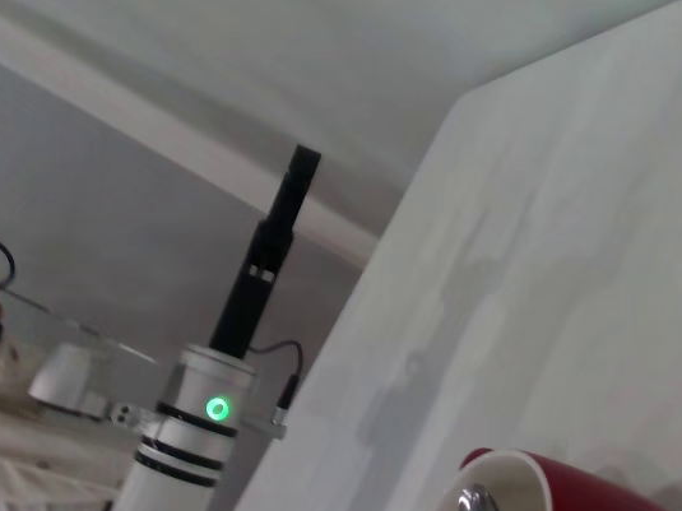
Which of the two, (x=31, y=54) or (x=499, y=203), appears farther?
(x=31, y=54)

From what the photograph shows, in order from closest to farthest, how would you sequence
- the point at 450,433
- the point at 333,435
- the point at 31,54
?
the point at 450,433 → the point at 333,435 → the point at 31,54

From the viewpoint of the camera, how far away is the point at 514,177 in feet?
2.08

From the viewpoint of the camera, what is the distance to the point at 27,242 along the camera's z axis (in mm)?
1507

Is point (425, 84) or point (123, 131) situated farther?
point (123, 131)

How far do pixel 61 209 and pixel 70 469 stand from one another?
2.006 feet

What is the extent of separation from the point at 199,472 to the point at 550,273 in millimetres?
268

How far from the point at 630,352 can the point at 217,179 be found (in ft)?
3.99

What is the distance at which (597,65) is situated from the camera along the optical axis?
0.60 m

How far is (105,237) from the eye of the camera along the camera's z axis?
153.1 centimetres

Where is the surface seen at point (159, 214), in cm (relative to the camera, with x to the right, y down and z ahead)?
(-35.4, -8.0, 153.8)

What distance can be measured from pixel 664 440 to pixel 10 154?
1.39 m

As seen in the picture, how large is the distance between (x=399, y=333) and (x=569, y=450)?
29.1 centimetres

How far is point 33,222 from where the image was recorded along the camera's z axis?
1504 millimetres

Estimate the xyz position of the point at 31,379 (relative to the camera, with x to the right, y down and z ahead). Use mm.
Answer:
(-429, 172, 1094)

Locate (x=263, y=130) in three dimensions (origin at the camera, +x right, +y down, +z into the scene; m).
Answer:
(-0.130, -0.210, 1.310)

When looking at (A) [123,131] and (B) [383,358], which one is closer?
(B) [383,358]

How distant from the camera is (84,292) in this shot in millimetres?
1541

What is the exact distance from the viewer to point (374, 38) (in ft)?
2.73

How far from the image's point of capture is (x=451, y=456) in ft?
1.65

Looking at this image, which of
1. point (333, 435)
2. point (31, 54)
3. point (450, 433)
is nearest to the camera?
point (450, 433)

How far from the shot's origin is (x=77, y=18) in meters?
1.21

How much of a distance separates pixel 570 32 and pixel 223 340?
38.8 cm
